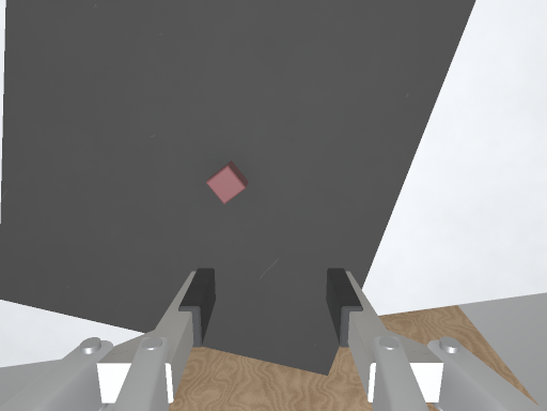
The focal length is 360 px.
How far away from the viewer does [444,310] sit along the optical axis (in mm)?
892

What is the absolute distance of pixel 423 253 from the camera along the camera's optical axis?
1.360 feet

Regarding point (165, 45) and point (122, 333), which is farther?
point (122, 333)

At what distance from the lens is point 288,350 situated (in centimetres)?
46.1

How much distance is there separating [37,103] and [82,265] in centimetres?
18.8

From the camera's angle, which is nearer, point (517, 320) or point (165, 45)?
point (165, 45)

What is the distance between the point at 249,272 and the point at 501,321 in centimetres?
113.6

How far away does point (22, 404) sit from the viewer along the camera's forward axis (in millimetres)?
70

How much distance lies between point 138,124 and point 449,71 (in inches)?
12.59

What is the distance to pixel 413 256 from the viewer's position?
41.6cm

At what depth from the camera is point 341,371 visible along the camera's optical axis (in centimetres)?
76.7

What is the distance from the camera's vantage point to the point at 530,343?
1.21 metres

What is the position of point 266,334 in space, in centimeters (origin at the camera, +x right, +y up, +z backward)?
(-0.9, -16.4, -45.4)

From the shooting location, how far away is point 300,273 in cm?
42.6

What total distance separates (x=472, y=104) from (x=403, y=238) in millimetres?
157

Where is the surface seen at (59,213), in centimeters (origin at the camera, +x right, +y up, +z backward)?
(-24.5, -0.9, -40.8)

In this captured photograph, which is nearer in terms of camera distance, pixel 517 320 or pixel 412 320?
pixel 412 320

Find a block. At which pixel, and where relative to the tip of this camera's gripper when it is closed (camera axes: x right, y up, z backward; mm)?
(228,182), offset (-45, 54, -225)
